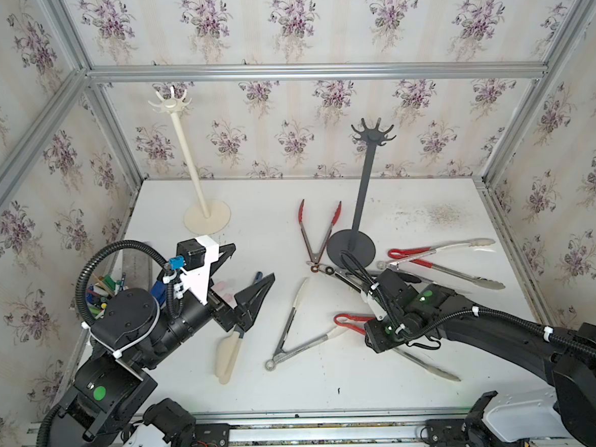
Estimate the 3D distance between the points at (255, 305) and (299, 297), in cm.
39.5
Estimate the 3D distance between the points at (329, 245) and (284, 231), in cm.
14.2
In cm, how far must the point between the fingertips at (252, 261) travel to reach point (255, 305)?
7.3
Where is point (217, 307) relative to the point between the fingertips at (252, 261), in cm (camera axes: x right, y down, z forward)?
-3.5, 5.1, -9.0
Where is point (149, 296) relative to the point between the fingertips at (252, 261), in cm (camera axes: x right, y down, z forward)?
-10.3, 2.3, -14.9
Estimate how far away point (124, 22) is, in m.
0.89
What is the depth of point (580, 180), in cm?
90.0
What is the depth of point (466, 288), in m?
0.98
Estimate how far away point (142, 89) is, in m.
1.02
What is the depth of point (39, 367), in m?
0.81
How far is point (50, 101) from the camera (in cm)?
84.1
